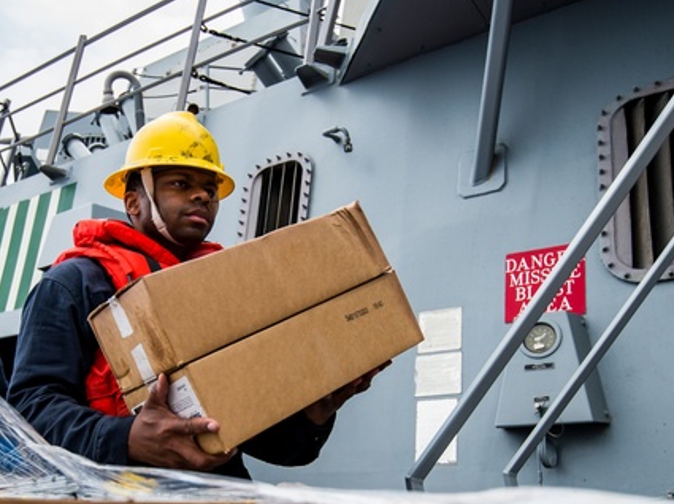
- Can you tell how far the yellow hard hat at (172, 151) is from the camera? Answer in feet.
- 6.6 feet
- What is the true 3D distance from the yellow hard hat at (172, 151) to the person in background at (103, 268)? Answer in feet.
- 1.1 feet
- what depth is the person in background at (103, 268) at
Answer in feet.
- 6.2 feet
